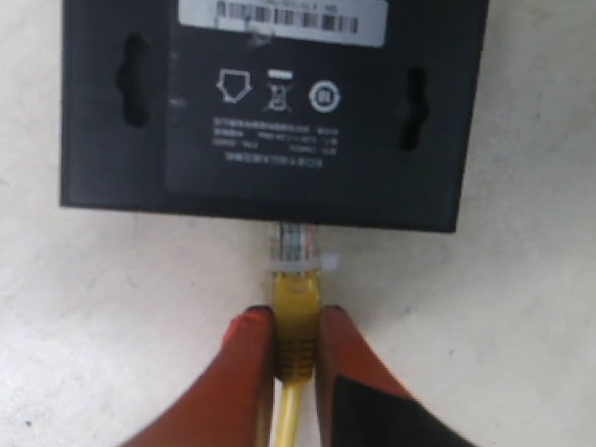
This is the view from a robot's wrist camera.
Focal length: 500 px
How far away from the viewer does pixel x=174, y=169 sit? 9.8 cm
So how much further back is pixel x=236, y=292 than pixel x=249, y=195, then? 3.5 cm
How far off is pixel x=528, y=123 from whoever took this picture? 13.5 cm
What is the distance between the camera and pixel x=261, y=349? 9.4 cm
